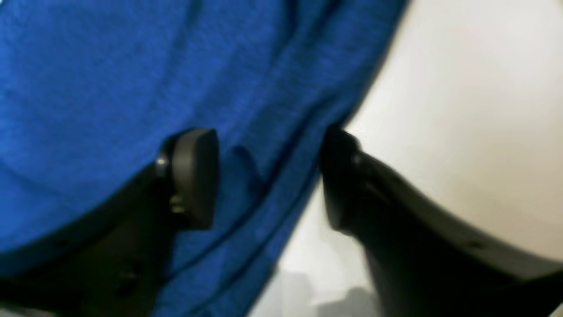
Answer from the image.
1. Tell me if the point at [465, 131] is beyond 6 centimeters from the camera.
Yes.
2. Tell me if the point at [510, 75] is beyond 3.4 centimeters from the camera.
Yes.
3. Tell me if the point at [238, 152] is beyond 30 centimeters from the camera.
No.
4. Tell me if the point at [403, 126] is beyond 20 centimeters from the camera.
No.
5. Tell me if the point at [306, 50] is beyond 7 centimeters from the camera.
Yes.
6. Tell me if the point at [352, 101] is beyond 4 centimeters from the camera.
Yes.
